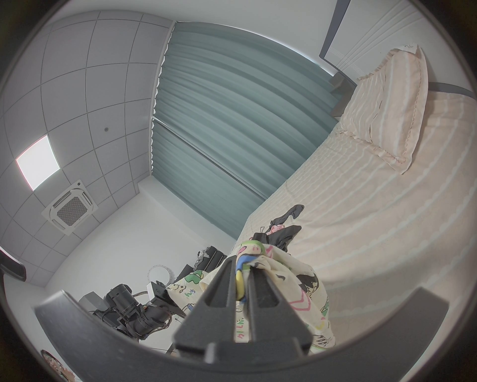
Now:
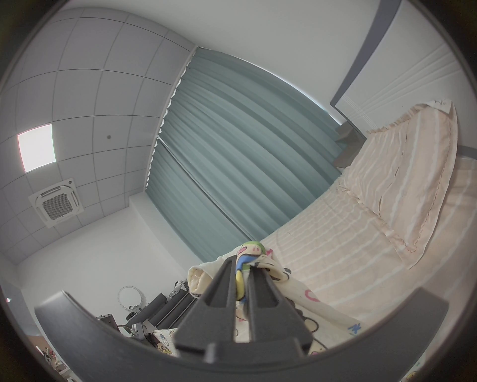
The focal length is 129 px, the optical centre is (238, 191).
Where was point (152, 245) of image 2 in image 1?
[170, 222]
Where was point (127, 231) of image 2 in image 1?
[143, 216]
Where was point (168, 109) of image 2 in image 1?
[157, 88]
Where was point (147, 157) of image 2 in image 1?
[147, 140]
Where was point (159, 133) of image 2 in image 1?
[154, 114]
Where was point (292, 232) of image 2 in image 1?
[299, 178]
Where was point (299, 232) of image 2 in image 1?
[306, 175]
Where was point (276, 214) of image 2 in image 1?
[282, 168]
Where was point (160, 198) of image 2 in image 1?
[168, 177]
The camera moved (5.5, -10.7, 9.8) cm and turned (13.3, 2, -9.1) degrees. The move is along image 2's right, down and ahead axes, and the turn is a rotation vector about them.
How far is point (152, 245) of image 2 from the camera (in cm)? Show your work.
Match in image 1: (170, 222)
Lens distortion: too large to triangulate
Depth ≈ 251.7 cm
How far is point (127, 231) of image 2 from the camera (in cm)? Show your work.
Match in image 1: (143, 216)
Lens distortion: too large to triangulate
Depth ≈ 233.7 cm
